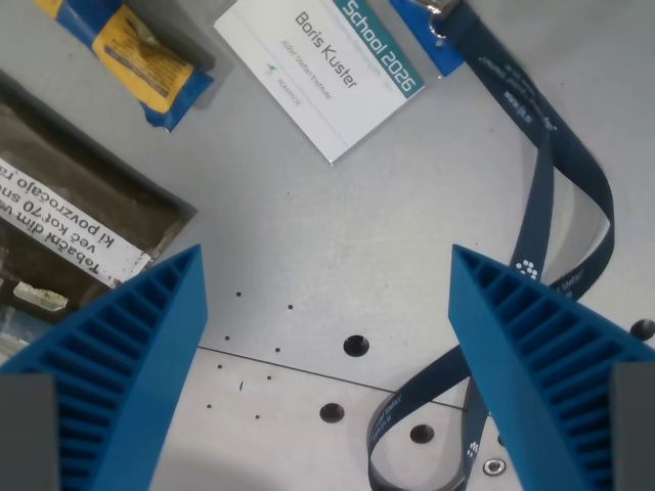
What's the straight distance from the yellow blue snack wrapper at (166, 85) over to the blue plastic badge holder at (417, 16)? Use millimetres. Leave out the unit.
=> 140
